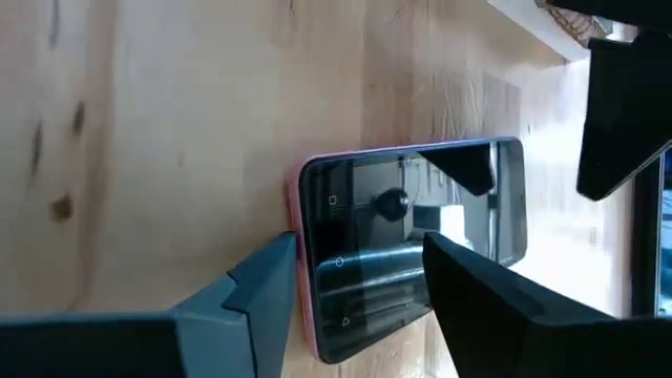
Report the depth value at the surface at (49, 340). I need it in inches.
approx. 1.4 inches
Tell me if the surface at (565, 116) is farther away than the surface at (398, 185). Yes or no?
yes
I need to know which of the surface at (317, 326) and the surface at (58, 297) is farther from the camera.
the surface at (317, 326)
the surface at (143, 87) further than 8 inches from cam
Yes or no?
no
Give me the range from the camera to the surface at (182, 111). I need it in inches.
approx. 3.6 inches
